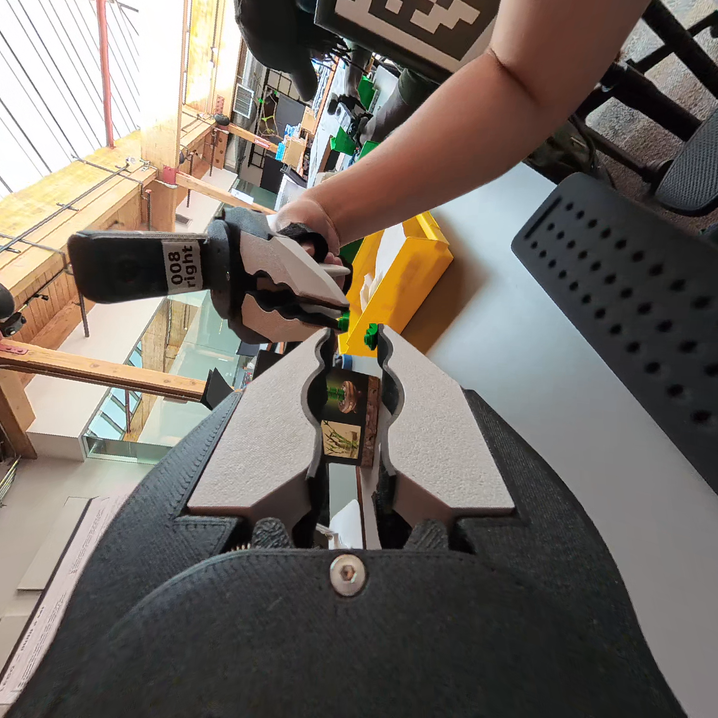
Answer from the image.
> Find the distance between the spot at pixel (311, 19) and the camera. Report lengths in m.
approximately 0.64 m
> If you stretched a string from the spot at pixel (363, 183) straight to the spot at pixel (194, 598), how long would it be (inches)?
approximately 12 in
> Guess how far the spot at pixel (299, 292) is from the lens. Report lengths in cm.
approximately 16 cm
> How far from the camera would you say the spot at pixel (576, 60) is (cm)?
approximately 23 cm
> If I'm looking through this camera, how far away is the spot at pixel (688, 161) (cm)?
approximately 35 cm
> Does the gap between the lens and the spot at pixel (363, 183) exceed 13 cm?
yes
